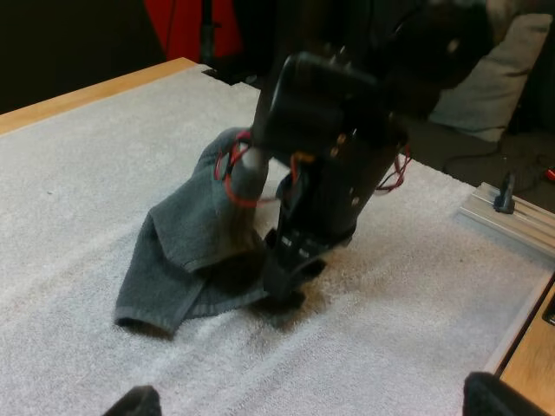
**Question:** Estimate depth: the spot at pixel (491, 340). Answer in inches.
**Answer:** 18.6 in

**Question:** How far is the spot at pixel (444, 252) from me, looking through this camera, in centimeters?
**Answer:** 55.8 cm

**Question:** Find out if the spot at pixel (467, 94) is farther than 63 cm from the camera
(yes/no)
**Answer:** yes

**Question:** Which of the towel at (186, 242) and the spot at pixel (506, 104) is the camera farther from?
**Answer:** the spot at pixel (506, 104)

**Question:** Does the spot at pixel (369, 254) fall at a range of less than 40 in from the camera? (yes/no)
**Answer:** yes

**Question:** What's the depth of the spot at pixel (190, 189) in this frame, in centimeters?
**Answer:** 46.0 cm

